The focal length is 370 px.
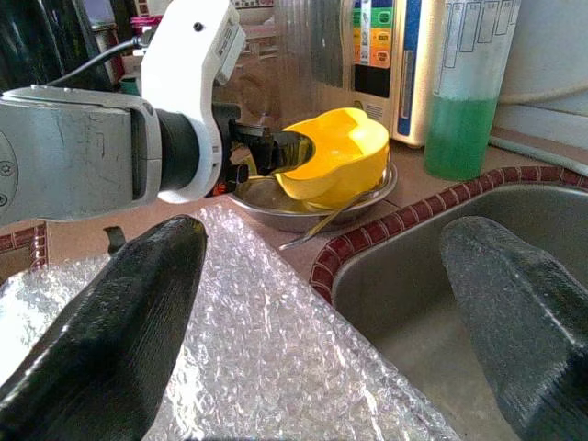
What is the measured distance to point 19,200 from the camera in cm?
13.8

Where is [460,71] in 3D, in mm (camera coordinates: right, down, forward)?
(151, -129, 330)

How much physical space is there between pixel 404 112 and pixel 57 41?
0.385 m

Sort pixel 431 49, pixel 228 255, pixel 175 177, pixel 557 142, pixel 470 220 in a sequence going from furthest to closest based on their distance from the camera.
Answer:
1. pixel 557 142
2. pixel 431 49
3. pixel 228 255
4. pixel 175 177
5. pixel 470 220

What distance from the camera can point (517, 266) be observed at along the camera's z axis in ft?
0.232

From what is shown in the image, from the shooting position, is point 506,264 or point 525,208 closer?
point 506,264

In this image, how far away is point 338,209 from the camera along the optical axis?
28.9 centimetres

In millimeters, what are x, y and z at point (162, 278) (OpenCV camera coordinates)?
(-25, 12, 71)

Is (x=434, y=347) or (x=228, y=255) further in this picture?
(x=434, y=347)

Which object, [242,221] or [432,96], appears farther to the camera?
[432,96]

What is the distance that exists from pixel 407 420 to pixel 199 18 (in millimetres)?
222

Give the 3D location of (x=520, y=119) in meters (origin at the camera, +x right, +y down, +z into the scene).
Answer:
(0.295, -0.122, 0.474)

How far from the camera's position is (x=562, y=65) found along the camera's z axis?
419 millimetres

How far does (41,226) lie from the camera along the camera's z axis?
35.1 centimetres

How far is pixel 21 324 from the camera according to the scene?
22.0 centimetres

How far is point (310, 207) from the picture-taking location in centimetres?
30.4

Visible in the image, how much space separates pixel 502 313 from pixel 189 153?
6.59 inches

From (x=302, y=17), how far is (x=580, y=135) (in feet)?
1.145

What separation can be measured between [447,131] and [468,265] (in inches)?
12.16

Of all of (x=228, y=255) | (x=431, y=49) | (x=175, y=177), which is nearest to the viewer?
(x=175, y=177)

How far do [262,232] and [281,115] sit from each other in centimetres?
23.9

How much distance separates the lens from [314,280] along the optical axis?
26.2 cm

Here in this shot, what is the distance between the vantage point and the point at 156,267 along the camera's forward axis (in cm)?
7.1
